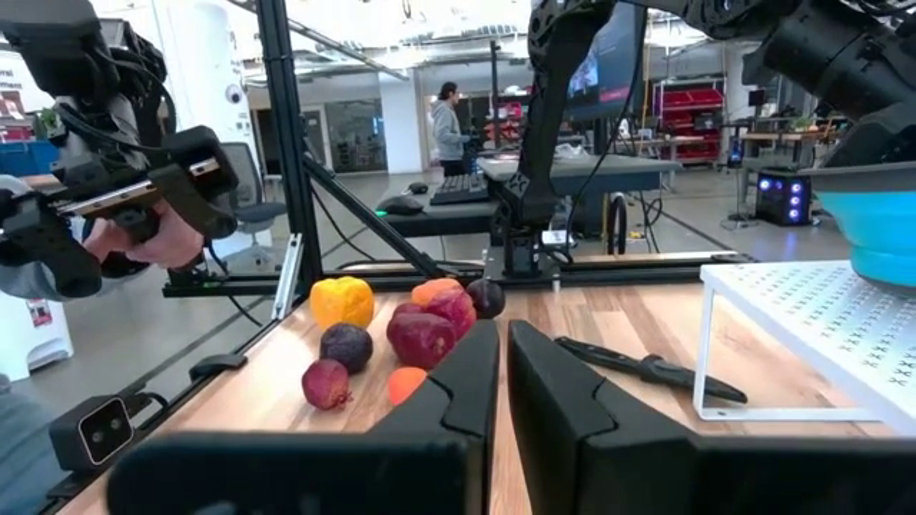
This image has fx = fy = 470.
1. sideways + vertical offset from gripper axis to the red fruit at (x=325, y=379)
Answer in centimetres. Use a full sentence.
To line the gripper up with the red fruit at (x=325, y=379) in its own frame, it should move 13.8cm to the left and 20.8cm down.
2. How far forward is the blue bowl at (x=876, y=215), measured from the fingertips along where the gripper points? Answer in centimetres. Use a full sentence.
In the pointing direction, the distance still to close between the jaws and the blue bowl at (x=876, y=215) is 16.1cm.
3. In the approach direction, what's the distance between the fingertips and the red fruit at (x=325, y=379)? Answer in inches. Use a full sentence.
Projected onto the approach axis, the distance from the fingertips to the red fruit at (x=325, y=379) comes to 11.2in.
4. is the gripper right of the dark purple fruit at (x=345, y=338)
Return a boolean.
True
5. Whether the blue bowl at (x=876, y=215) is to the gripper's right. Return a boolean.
True
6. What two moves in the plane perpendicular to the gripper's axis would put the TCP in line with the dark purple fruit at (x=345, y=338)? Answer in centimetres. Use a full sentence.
The sideways and vertical offset from the gripper's axis to the dark purple fruit at (x=345, y=338) is 13.4cm to the left and 20.1cm down.
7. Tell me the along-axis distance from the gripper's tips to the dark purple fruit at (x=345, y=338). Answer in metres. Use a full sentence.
The gripper's remaining advance to be level with the dark purple fruit at (x=345, y=338) is 0.351m.
